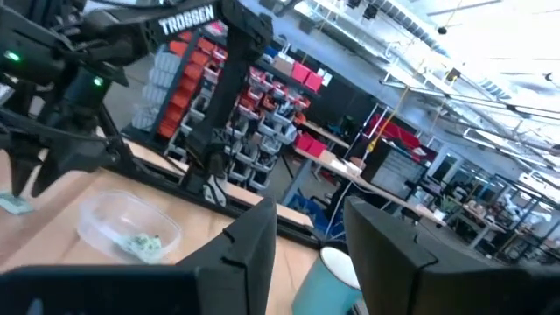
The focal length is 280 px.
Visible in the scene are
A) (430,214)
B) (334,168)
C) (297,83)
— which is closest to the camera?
(297,83)

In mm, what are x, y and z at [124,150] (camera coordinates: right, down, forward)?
(-324, -17, 582)

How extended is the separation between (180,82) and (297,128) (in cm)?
112.1

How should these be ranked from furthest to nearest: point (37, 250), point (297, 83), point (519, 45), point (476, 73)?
point (476, 73) > point (519, 45) > point (297, 83) > point (37, 250)

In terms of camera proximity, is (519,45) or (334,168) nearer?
(334,168)

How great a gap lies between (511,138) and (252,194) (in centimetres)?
568.0

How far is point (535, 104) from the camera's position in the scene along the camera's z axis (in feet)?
13.508

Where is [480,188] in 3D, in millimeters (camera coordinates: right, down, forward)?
(3525, 522, 4962)

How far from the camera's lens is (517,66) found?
406.8 cm

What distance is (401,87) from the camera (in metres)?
4.904

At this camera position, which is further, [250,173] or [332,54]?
[332,54]

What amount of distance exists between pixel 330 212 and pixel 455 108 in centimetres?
349.0

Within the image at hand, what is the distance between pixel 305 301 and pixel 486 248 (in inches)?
229.07

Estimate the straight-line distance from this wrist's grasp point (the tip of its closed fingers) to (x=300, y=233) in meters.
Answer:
0.654

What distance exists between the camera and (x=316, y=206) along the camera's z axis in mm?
3078

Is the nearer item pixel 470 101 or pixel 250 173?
pixel 250 173

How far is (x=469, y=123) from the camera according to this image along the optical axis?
4.973 m

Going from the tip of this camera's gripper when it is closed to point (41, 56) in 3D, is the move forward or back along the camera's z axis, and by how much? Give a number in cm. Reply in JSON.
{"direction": "forward", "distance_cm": 20.7}

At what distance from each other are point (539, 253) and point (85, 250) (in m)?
6.247

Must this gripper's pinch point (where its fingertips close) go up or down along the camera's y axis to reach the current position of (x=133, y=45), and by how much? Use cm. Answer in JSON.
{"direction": "up", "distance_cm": 16.9}

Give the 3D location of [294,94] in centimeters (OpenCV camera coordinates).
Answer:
(10.2, -50.1, 221.6)

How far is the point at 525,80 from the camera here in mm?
3999

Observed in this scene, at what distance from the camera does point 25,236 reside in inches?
14.35

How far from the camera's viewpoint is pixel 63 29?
1.192ft

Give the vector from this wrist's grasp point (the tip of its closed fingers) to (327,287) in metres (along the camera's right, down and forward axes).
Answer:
(0.062, 0.184, 0.335)

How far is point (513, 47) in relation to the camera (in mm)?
3814

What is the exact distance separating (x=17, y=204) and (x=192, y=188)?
0.295 metres
